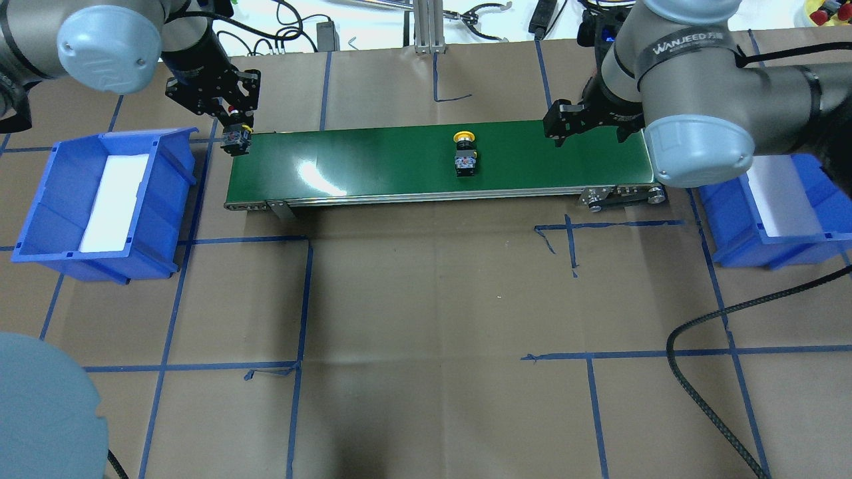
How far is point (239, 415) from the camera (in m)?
0.77
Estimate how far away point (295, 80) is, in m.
1.06
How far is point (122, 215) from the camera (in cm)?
89.6
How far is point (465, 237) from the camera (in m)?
0.87
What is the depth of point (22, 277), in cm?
90.3
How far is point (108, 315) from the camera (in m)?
0.86
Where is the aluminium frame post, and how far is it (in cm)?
(428, 14), 97.1 cm
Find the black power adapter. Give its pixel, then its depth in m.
(543, 12), 1.198 m
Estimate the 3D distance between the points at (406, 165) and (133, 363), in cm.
59.4
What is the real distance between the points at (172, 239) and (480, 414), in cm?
64.9
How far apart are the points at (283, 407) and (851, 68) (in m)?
0.81
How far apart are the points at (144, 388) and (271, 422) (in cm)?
23.6
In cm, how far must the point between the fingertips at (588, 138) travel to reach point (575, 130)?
7.9
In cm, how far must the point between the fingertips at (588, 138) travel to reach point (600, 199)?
20.4
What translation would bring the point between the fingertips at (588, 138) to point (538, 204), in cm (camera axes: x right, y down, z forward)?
-2.3, 8.3, 20.9
